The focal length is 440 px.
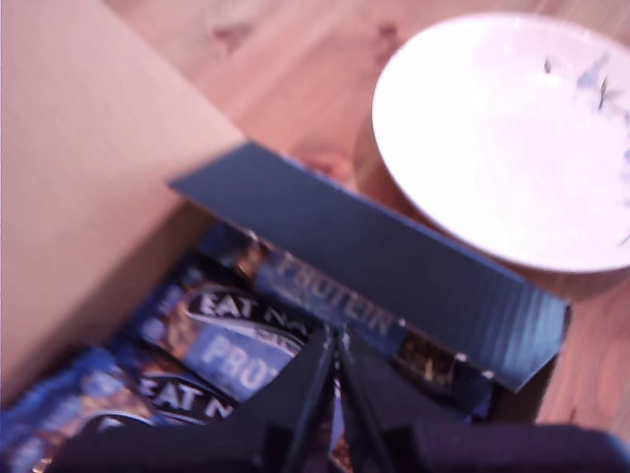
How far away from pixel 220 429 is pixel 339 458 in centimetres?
11.6

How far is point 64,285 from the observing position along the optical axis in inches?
5.89

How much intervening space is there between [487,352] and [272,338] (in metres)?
0.083

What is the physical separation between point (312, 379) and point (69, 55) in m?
0.148

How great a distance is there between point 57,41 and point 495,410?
20.5cm

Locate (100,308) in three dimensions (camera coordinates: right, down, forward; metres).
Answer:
(-0.082, 0.025, 0.165)

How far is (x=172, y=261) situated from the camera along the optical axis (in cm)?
19.3

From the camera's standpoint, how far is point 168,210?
0.168m

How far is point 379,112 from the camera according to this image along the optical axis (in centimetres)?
26.6

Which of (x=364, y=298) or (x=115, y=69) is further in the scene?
(x=115, y=69)

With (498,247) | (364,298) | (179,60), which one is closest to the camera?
(364,298)

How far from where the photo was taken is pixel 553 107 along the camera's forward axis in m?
0.306

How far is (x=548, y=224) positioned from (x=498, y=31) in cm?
14.5

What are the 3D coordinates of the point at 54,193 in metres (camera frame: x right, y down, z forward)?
(-0.091, -0.016, 0.152)

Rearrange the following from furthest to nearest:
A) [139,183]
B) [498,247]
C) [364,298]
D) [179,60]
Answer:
[179,60]
[498,247]
[139,183]
[364,298]

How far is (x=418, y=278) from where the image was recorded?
0.145m

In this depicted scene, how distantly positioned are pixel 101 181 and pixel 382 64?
0.243 m

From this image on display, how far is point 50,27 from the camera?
161 mm

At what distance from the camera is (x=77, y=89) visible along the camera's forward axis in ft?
0.528

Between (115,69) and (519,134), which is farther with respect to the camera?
(519,134)

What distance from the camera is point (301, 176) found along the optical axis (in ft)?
0.568

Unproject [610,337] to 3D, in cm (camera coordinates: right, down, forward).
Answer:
(15.5, 5.1, 24.0)
